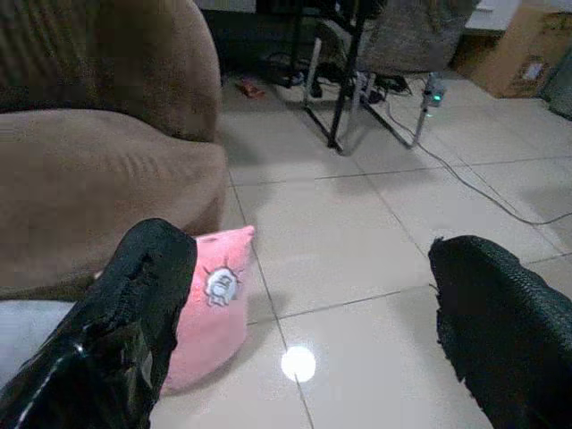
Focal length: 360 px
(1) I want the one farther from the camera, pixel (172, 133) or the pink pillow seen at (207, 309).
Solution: Pixel (172, 133), I'd say.
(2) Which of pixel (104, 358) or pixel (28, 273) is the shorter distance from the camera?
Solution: Pretty sure it's pixel (104, 358).
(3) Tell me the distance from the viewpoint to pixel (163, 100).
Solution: Somewhere near 80.2 centimetres.
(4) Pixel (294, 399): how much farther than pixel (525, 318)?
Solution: Estimated 72.7 centimetres.
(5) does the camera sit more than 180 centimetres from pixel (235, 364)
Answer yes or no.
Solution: no
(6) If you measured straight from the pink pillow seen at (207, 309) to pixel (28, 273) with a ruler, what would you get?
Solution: Roughly 27.5 centimetres.
